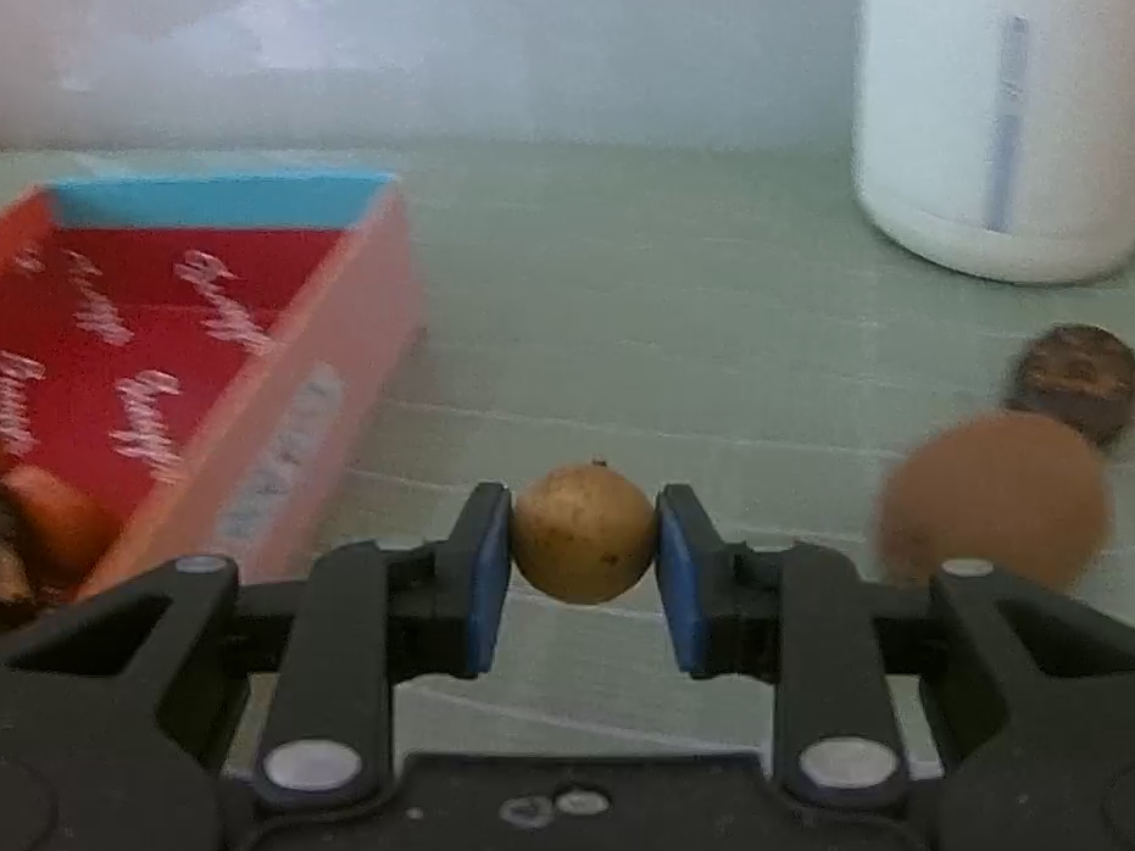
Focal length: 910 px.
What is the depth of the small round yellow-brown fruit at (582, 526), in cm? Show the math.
Physical size ~ 2.0 cm
Endpoints: (577, 465), (590, 604)
Size in pixels = sqrt((590 - 577)**2 + (604 - 465)**2) = 140 px
Depth = focal length * physical size / size in pixels = 910 * 2.0 / 140 = 13.0 cm
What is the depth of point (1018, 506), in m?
0.177
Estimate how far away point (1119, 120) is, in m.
0.277
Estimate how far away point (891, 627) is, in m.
0.083
